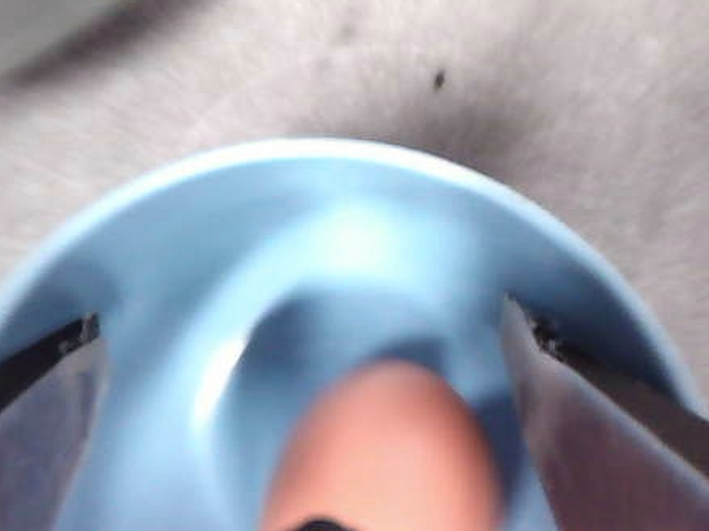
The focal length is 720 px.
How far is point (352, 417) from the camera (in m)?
0.124
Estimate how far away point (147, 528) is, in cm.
14.9
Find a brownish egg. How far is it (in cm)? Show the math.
Location: (388, 472)
Endpoints: (285, 449), (499, 492)
Apparent span = sqrt((499 - 285)^2 + (492 - 449)^2) = 218 px
True span ≈ 3.7 cm
Depth = focal length * true span / apparent span = 720 * 3.7 / 218 = 12.2 cm
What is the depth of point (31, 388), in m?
0.100
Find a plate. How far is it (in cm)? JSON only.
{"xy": [153, 293], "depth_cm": 13.8}
